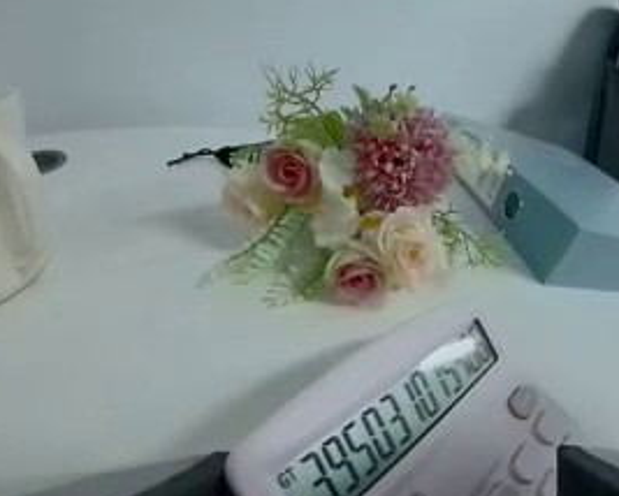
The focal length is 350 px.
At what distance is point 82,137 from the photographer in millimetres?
378

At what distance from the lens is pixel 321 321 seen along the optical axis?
18.6 centimetres

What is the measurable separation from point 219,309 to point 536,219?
25.9cm

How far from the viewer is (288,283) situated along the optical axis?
7.97 inches

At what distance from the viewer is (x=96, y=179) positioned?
294mm

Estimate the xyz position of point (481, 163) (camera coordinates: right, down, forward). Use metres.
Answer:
(0.101, -0.053, 0.191)

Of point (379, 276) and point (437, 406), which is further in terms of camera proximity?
point (379, 276)

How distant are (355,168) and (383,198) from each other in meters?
0.023

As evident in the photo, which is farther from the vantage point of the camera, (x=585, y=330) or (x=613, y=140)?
(x=613, y=140)

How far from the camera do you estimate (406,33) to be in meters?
0.492

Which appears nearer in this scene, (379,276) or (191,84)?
(379,276)

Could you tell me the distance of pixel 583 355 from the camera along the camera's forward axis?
6.95 inches

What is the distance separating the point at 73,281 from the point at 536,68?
0.820 meters

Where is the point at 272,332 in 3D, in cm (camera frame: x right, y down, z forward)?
(-1.9, 4.2, 17.6)

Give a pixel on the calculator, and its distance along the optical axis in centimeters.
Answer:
[390,436], 9.2 centimeters

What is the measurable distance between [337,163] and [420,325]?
0.334ft

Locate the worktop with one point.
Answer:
(52, 392)

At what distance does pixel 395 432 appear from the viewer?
9.3cm

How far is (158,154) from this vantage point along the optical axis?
352 millimetres
